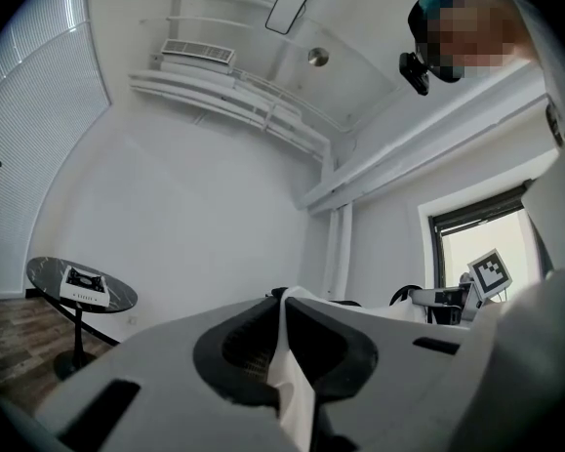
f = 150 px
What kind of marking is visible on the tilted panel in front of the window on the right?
It bears a black and white square pattern resembling a fiducial marker.
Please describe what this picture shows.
The picture shows a wide-angle, low view across a grey surface with a dark gripper and white fabric in the foreground, in a white-walled room with overhead pipes, a small round table on the left, a window on the right and a partly visible person with a blurred face at the upper right.
the depth at the white wall at (190, 211) in centimetres? No need to be exact.
133
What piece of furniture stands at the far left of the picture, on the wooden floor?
A round pedestal table.
